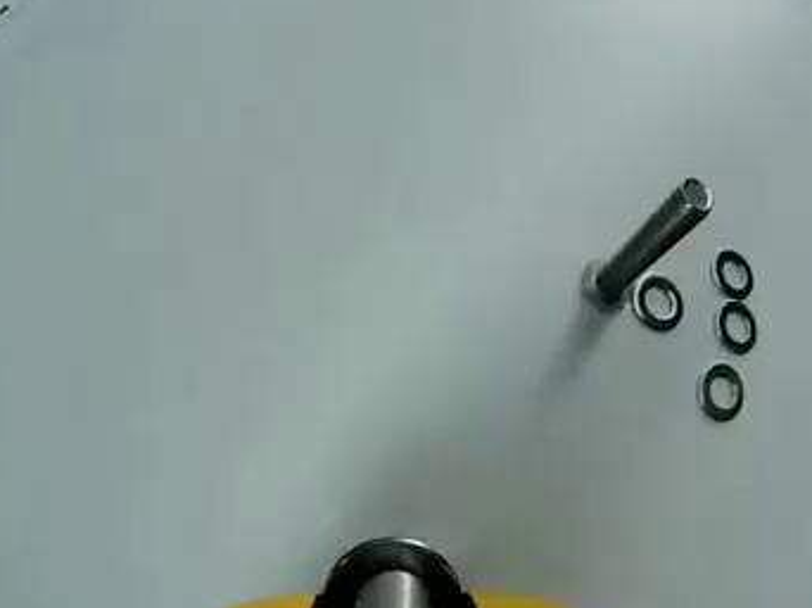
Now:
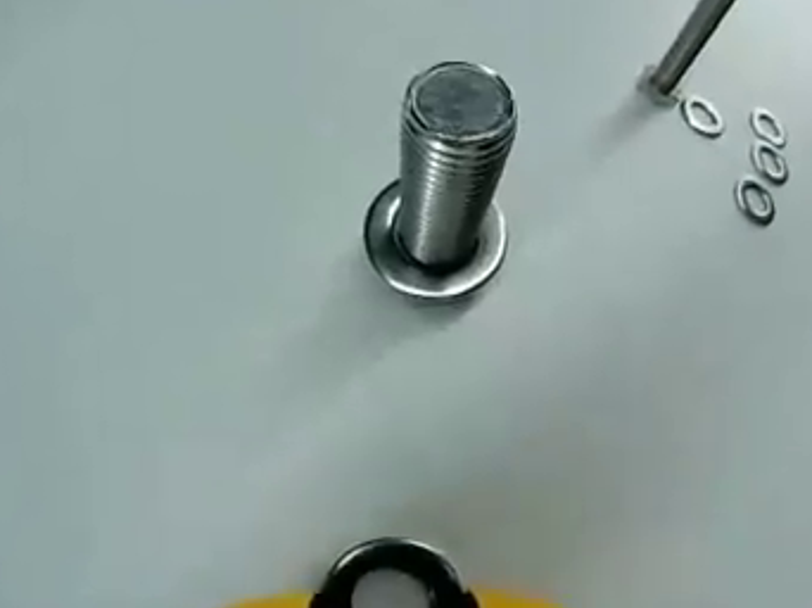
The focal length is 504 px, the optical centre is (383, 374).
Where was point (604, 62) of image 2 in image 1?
[538, 270]
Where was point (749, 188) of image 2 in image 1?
[712, 376]
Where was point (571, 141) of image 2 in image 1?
[512, 411]
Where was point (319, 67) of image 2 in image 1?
[224, 380]
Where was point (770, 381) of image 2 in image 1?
[734, 578]
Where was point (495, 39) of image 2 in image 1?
[407, 282]
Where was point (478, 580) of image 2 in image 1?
out of view
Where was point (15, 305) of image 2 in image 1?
out of view
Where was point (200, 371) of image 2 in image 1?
out of view
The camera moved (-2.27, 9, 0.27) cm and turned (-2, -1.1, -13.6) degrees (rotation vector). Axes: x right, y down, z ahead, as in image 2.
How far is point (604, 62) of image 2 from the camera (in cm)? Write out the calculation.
Match in image 1: (538, 270)
Lens distortion: too large to triangulate
Estimated depth ≈ 14.7 cm
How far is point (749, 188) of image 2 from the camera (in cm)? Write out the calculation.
Match in image 1: (712, 376)
Lens distortion: too large to triangulate
Estimated depth ≈ 13.9 cm
